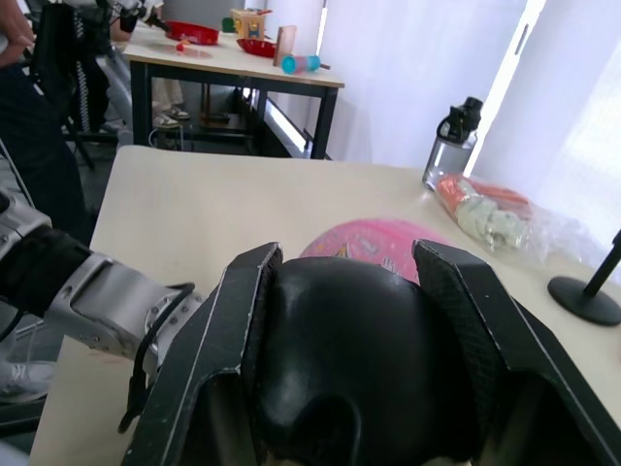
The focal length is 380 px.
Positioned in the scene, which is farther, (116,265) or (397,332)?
(116,265)

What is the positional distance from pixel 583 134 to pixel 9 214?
36.08 inches

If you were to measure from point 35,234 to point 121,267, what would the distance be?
0.203 feet

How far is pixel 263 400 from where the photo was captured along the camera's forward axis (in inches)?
2.51

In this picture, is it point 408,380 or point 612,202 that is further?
point 612,202

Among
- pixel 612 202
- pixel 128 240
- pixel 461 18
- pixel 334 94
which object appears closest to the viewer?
pixel 128 240

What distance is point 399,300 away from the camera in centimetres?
7.6

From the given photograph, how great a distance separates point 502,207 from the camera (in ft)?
2.25

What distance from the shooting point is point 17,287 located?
0.26 metres

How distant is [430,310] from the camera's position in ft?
0.25

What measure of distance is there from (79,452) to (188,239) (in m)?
0.29

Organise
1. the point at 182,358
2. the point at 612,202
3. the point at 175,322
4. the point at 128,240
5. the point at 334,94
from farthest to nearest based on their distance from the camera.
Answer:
the point at 334,94 → the point at 612,202 → the point at 128,240 → the point at 175,322 → the point at 182,358

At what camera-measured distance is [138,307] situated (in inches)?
11.01

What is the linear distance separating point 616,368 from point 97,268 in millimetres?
581

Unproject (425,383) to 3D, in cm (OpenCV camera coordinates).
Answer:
(2.0, 2.6, 6.4)

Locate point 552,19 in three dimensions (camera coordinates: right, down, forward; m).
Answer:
(0.526, -0.459, 0.807)

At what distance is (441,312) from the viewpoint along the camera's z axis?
0.08 metres

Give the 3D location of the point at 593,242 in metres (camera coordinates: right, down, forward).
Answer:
(0.490, 0.020, 0.644)

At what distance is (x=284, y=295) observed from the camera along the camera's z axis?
0.08 meters

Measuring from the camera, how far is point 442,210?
76.3 centimetres

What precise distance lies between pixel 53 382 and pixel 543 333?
36.9 cm

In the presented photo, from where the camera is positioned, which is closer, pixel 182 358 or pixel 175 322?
pixel 182 358

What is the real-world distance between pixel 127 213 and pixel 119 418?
32.7 cm
